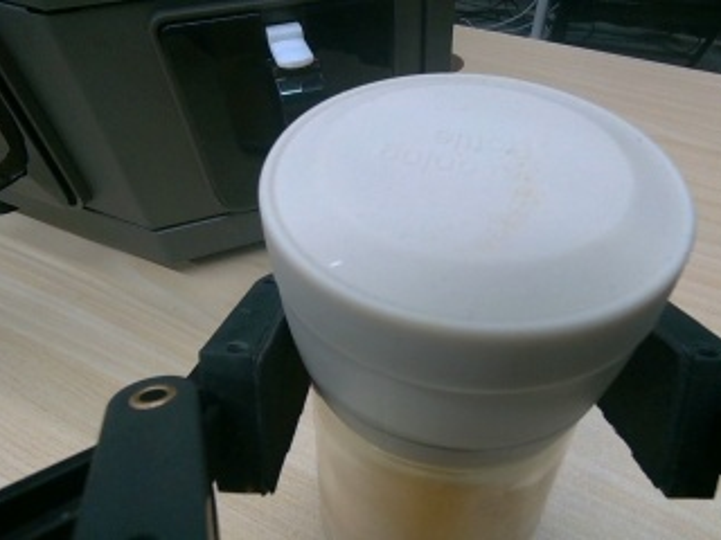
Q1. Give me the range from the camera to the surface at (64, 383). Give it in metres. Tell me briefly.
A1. I'd estimate 0.187 metres.

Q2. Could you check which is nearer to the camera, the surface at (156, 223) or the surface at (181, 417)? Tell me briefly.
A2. The surface at (181, 417) is closer to the camera.

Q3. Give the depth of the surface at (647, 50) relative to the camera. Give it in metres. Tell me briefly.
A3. It's roughly 1.615 metres from the lens.

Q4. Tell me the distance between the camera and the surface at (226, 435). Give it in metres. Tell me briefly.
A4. Somewhere near 0.072 metres.

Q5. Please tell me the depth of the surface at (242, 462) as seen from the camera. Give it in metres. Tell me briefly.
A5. I'd estimate 0.073 metres.

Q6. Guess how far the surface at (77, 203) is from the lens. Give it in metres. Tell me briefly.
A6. 0.199 metres, roughly.

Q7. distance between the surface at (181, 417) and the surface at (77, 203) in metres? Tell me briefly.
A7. Approximately 0.167 metres.

